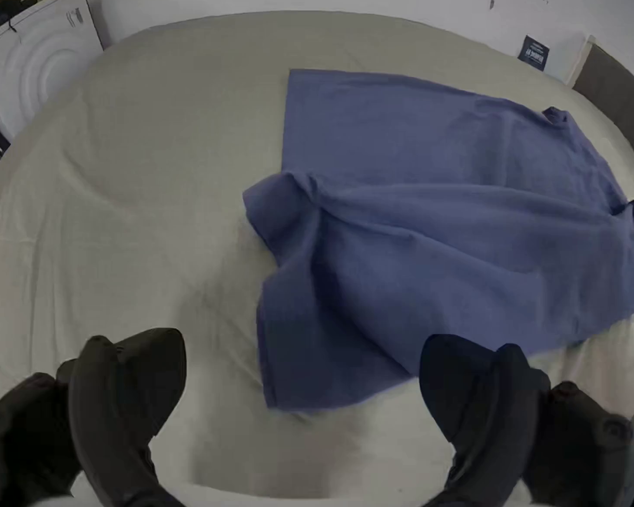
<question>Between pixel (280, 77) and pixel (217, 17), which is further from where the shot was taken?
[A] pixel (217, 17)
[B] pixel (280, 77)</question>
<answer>[A] pixel (217, 17)</answer>
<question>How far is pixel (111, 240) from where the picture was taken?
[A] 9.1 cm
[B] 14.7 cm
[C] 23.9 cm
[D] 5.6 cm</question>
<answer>[B] 14.7 cm</answer>
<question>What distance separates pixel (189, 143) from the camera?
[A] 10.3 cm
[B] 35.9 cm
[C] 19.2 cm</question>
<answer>[C] 19.2 cm</answer>
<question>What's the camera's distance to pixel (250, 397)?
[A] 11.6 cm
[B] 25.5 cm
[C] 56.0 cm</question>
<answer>[A] 11.6 cm</answer>
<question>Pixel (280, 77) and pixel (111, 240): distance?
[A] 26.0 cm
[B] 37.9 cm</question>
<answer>[A] 26.0 cm</answer>
